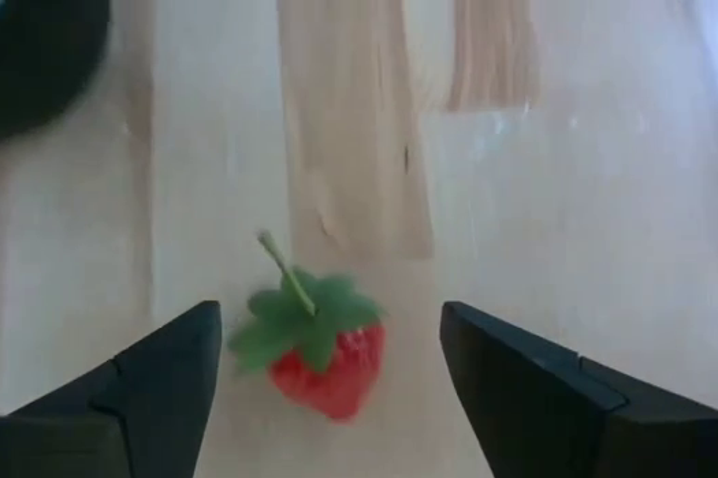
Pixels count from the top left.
What translation, sideways and vertical only, points the jaws at the red strawberry at (324, 358)?
Left by 0.4 centimetres, down by 1.5 centimetres
How much does the wrist need to advance for the fingertips to be even with the red strawberry at (324, 358)?
Approximately 0.7 centimetres
